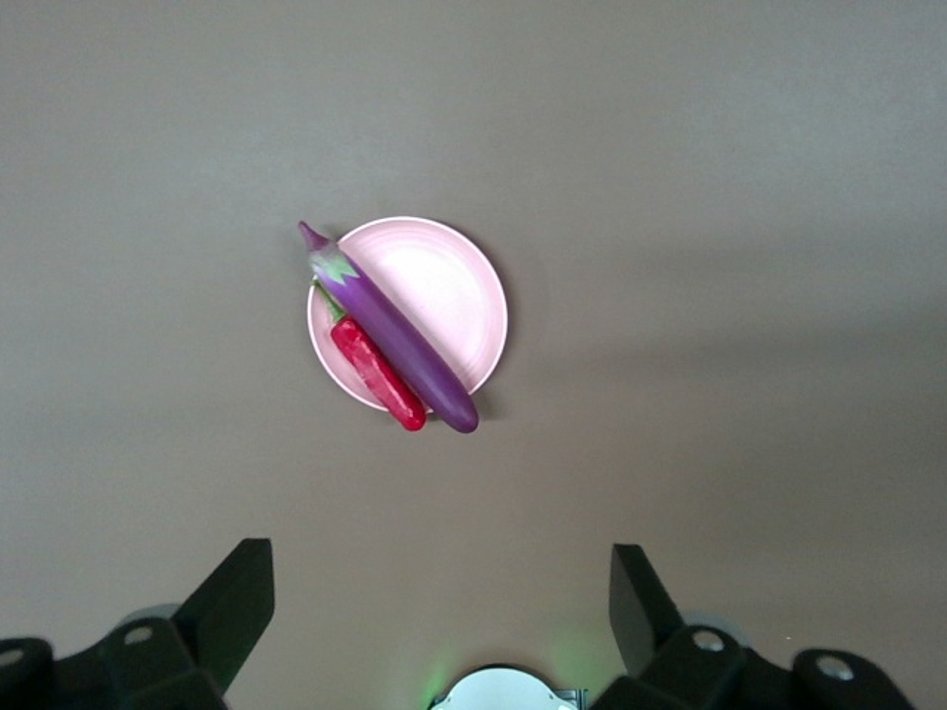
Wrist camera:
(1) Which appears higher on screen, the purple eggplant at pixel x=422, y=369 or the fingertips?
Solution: the purple eggplant at pixel x=422, y=369
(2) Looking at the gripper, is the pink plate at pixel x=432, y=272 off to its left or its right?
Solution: left
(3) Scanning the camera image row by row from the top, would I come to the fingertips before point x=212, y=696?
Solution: yes
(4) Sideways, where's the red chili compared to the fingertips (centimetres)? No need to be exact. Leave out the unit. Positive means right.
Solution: -12
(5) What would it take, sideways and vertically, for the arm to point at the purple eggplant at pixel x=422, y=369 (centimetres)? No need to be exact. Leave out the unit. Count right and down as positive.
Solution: -4, -2
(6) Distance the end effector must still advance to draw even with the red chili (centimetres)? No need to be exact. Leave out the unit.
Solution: 40
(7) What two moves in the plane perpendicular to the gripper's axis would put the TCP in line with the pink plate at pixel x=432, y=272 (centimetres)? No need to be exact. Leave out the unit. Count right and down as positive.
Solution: -4, -11
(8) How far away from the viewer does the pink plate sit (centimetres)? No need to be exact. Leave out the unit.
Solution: 57
